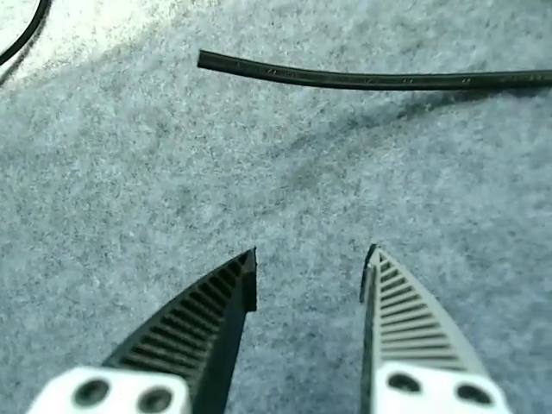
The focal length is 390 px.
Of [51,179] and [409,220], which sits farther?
[51,179]

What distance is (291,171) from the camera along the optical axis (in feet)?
0.477

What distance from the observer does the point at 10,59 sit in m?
0.195

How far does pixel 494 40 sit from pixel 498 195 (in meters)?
0.050

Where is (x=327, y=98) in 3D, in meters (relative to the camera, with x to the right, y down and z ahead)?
(0.019, -0.040, 0.143)

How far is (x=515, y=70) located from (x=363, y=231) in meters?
0.070

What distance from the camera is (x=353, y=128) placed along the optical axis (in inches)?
5.49

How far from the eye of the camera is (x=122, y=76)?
0.565 ft

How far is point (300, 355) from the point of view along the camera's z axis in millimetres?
139

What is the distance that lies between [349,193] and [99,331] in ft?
0.392

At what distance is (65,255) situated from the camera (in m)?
0.175

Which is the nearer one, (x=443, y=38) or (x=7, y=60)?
(x=443, y=38)

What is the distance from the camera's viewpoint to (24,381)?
0.177m

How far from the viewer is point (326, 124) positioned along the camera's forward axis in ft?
0.467

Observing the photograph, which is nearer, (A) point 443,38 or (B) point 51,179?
(A) point 443,38

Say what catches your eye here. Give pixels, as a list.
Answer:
- black cable [361,79]

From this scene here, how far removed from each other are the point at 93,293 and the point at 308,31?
0.457ft

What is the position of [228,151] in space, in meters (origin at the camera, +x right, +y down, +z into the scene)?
(-0.018, -0.022, 0.154)
